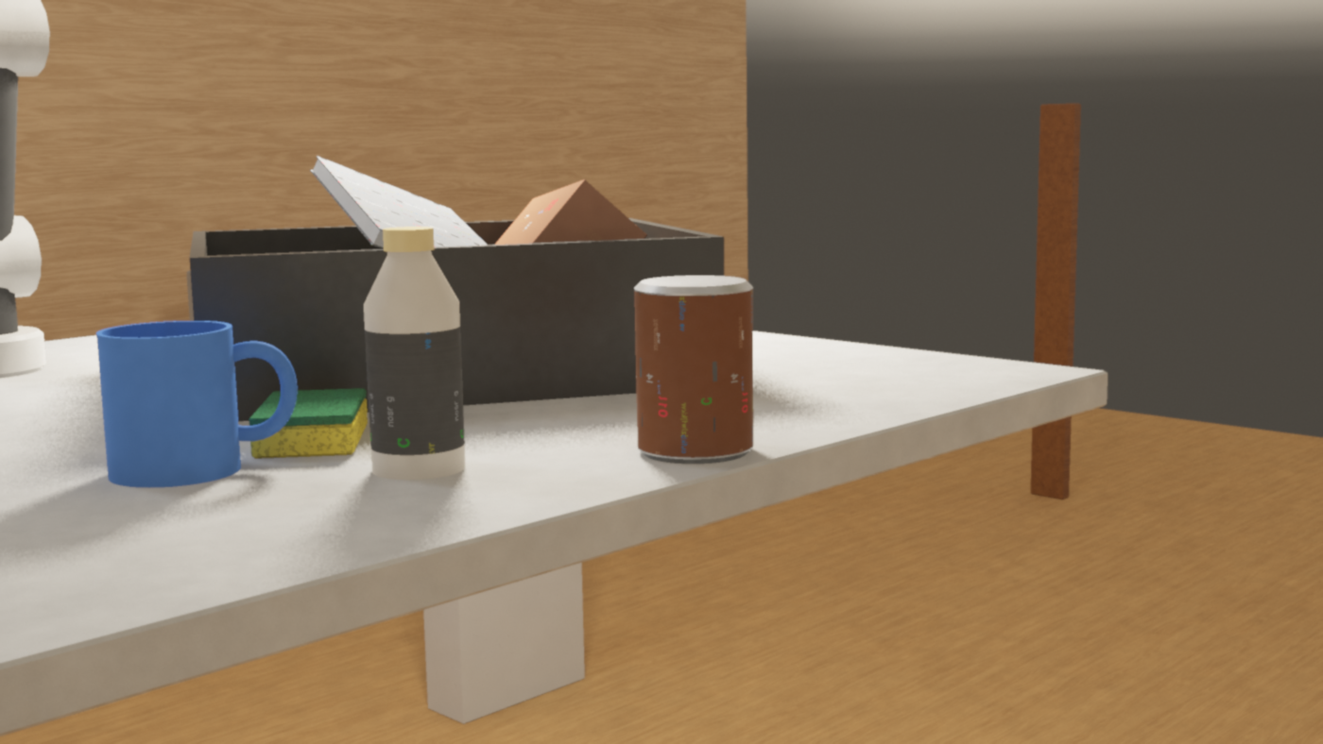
The can seen at 695,368 appears at a camera distance of 34.9 inches.
Looking at the sponge seen at 314,424 and point 18,304, what sits nearer the lens is the sponge seen at 314,424.
The bottle seen at 414,363 has a depth from the camera of 33.9 inches.
Along the camera's viewing axis, the mug seen at 180,401 is 33.8 inches out.
The camera sees point 28,361 at a depth of 50.6 inches.
Measured from the camera, the farther of point 584,421 and point 1014,634 is point 1014,634.
Seen from the camera, point 579,315 lies at a depth of 44.1 inches.
From the look of it, point 163,314 is 165.0 inches from the camera.
